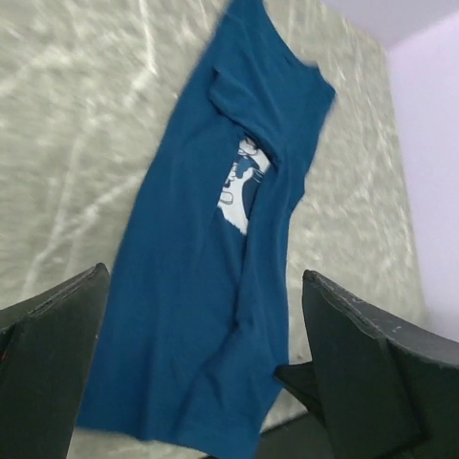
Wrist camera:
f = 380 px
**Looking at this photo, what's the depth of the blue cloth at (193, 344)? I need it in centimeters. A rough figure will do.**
41 cm

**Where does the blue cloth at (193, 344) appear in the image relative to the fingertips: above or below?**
below

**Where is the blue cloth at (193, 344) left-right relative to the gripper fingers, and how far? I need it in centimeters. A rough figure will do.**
2 cm left

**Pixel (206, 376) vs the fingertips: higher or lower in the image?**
lower

